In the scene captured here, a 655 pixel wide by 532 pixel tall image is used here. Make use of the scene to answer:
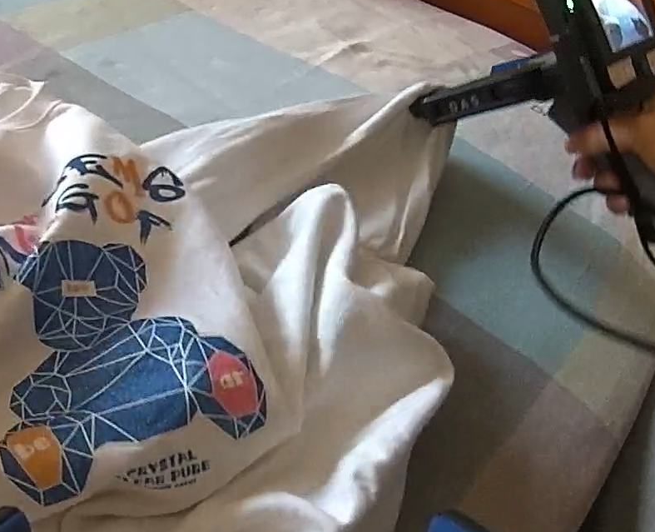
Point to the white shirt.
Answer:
(105, 339)

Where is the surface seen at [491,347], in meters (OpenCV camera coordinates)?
(0.096, 0.045, 0.351)

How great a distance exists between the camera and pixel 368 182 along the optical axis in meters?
0.38

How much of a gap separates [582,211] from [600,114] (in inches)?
6.35

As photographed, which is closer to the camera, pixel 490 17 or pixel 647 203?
pixel 647 203

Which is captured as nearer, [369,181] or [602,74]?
[602,74]

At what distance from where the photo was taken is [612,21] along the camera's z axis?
0.31 meters

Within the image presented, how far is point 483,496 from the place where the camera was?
28.1 centimetres

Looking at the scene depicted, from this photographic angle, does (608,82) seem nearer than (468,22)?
Yes

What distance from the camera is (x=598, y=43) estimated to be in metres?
0.30

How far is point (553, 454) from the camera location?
30.8cm

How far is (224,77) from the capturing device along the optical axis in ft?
1.66

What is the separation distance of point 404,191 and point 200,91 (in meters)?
0.20

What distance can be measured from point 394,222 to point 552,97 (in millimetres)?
127

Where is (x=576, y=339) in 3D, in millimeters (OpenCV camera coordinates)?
(160, 41, 374)

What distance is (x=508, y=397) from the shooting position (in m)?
0.33

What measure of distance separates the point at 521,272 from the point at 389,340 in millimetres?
169

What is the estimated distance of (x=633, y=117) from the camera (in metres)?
0.33
